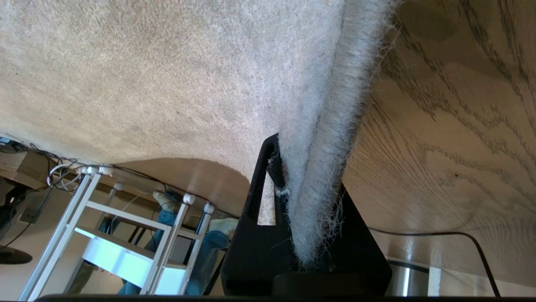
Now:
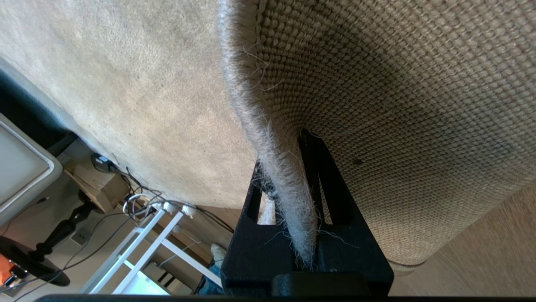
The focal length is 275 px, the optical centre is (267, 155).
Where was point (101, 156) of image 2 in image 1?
[2, 138]
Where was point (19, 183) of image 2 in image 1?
out of view
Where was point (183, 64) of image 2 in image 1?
out of view
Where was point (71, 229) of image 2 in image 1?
[12, 213]
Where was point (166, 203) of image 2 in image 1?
[89, 167]
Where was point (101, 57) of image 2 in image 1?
out of view
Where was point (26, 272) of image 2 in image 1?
out of view
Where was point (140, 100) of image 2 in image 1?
out of view
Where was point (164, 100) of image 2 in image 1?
out of view
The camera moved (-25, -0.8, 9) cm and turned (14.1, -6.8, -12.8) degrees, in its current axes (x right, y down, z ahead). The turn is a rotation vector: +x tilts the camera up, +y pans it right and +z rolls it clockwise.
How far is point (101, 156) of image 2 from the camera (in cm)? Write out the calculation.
Same point in image 1: (2, 138)
Lens distortion: small
With the camera's turn undone = (2, 138) rotated by (-14.1, 6.8, 12.8) degrees = (62, 155)
Shift in x = 62 - 101 = -39 px
Pixels from centre = 62 - 267 = -205 px
Depth = (focal length · move right - pixels from centre · move ahead) / shift = (275 · (-25) - (-205) · 9) / (-39) = (-6875 - (-1845)) / (-39) = -5030 / (-39) = 129.0 cm
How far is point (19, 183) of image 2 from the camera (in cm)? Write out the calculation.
Same point in image 1: out of view, so can't triangulate
Depth ≈ 104.8 cm
